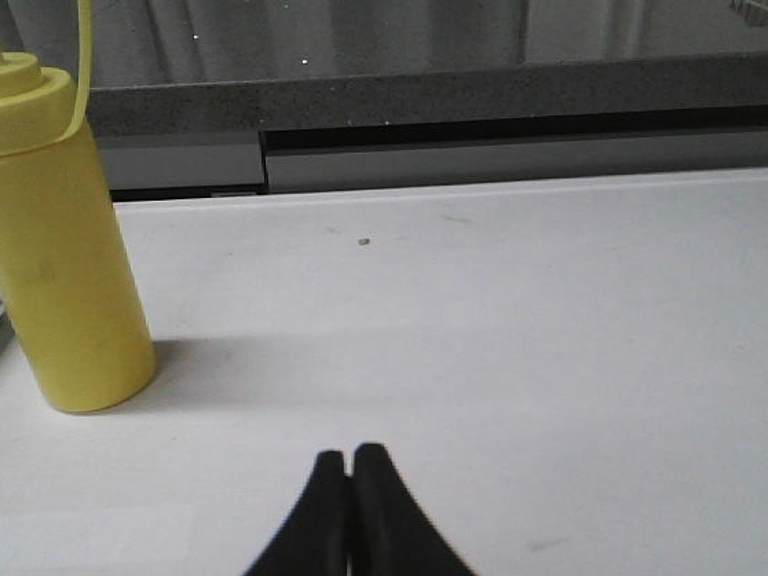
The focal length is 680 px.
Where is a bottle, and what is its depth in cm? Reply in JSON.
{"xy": [46, 234], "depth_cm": 29.4}
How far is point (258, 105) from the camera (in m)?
0.526
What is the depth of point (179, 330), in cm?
41.9
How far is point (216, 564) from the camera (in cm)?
27.8
